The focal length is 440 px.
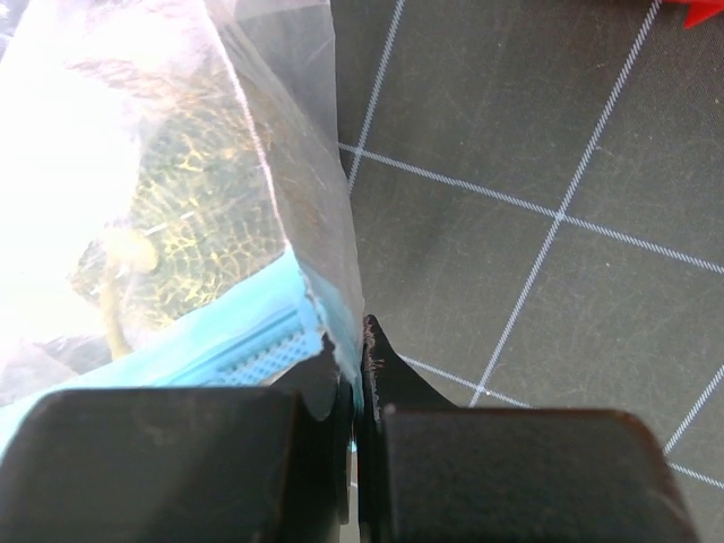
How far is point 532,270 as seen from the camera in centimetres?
23.4

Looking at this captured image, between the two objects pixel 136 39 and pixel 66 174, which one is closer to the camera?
pixel 136 39

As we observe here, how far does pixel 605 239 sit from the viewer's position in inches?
8.65

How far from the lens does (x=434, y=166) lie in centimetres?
23.1

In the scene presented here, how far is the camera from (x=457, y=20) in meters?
0.21

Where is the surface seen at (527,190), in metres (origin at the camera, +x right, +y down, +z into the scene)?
(0.083, -0.041, 0.223)

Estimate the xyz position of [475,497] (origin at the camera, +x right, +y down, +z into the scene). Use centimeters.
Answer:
(0.8, 1.6, 3.1)

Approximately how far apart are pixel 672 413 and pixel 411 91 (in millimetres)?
220

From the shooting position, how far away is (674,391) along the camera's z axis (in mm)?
232

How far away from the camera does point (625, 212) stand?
0.21 metres

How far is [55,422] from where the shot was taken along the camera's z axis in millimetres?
33

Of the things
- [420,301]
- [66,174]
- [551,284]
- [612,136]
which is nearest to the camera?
[612,136]

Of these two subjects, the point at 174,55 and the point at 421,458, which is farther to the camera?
the point at 174,55

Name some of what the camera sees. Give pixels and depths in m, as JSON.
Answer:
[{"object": "melon", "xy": [192, 226], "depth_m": 0.269}]

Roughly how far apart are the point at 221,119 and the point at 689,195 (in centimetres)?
24.1

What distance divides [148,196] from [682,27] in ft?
0.94

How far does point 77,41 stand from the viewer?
0.26m

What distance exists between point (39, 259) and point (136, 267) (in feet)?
0.24
